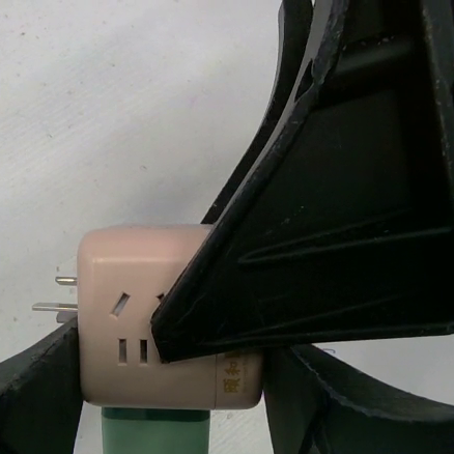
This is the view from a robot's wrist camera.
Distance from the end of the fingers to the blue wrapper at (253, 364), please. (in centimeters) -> can't see any blue wrapper
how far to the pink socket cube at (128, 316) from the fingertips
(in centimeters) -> 3.1 cm
